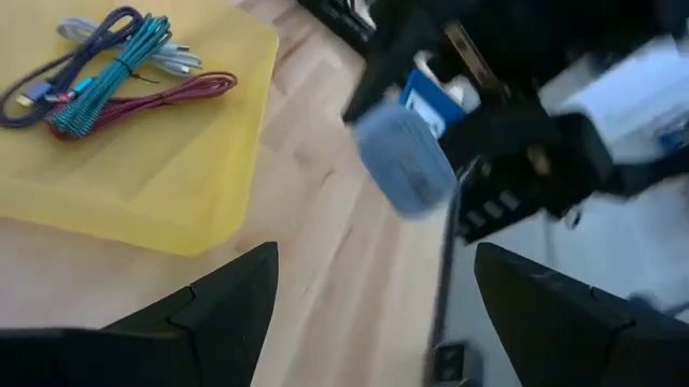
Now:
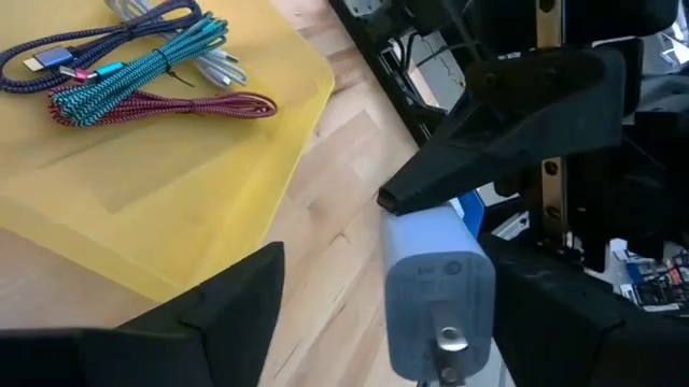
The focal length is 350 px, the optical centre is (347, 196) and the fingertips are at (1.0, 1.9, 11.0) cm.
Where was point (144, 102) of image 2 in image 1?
[121, 105]
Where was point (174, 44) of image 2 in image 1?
[128, 50]
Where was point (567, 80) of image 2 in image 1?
out of view
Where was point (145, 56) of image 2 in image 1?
[108, 66]
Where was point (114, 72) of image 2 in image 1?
[87, 86]
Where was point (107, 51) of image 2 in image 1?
[76, 72]
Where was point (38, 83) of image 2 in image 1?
[33, 114]
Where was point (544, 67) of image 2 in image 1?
out of view
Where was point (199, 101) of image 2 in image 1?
[167, 92]
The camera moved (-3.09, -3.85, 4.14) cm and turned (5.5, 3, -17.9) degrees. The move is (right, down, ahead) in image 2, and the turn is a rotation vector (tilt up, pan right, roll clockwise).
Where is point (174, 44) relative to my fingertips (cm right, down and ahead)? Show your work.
Match in image 1: (128, 50)
Lens distortion: small, but the point shifts too little to triangulate reliably
Depth ≈ 26.1 cm
Right of the camera ≈ -13.0 cm
Down from the camera ≈ -11.5 cm
Offset = (right, down, depth) - fingertips = (-13.0, -11.5, 26.1) - (1.0, 1.9, 11.0) = (-14.0, -13.4, 15.1) cm
Between the fingers? no
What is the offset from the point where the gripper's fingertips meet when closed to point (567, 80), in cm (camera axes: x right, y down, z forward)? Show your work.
Match in image 1: out of view, so can't triangulate
Depth ≈ 11.2 cm
Right of the camera = (x - centre x) · depth / focal length = (567 - 347) · 11.2 / 350 = 7.0 cm
Down from the camera = (y - centre y) · depth / focal length = (80 - 196) · 11.2 / 350 = -3.7 cm
Offset = (right, down, depth) - fingertips = (7.0, -3.7, 11.2) - (1.0, 1.9, 11.0) = (6.0, -5.6, 0.2) cm
Between the fingers? no
